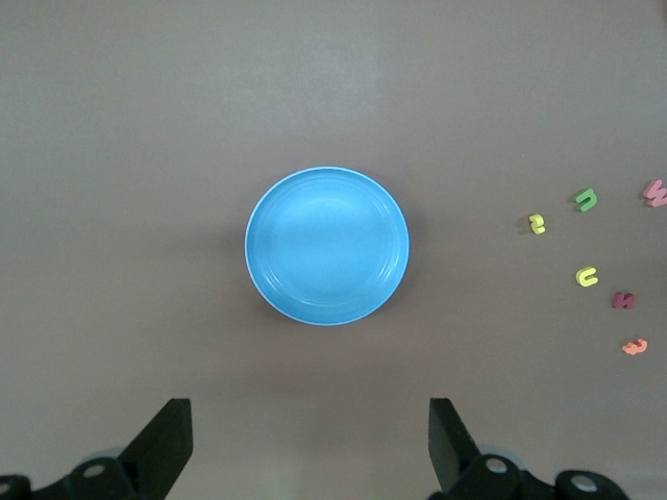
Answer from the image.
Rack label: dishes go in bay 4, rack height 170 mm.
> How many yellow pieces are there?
Two
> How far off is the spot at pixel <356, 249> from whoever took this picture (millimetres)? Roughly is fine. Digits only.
505
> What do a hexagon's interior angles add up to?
A hexagon's interior angles add up to 720 degrees.
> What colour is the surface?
Grey
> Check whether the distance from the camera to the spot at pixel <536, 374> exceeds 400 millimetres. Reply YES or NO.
YES
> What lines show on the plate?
The plate has faint circular rings following its rim.
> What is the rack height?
The rack height is 170 mm.
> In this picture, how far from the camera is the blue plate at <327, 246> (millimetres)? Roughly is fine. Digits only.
502
